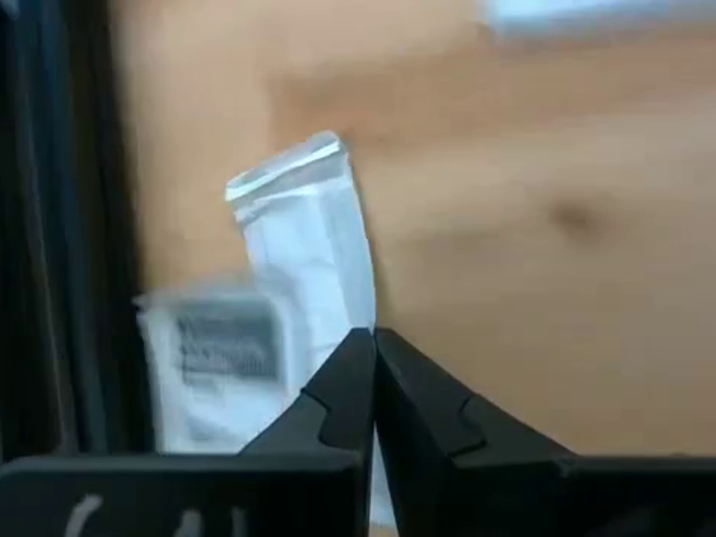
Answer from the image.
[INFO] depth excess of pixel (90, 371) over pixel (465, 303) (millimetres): 34
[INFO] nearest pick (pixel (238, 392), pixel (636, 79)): pixel (636, 79)
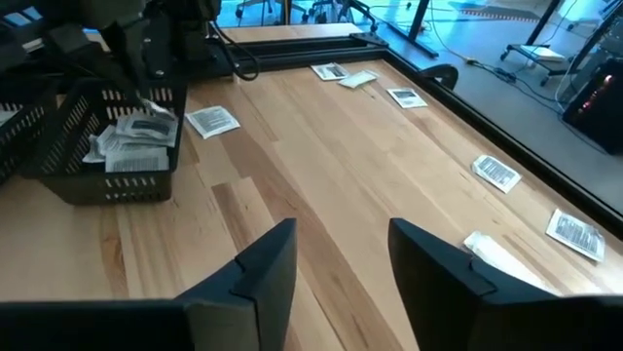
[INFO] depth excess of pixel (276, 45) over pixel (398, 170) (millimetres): 173
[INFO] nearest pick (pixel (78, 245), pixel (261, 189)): pixel (78, 245)
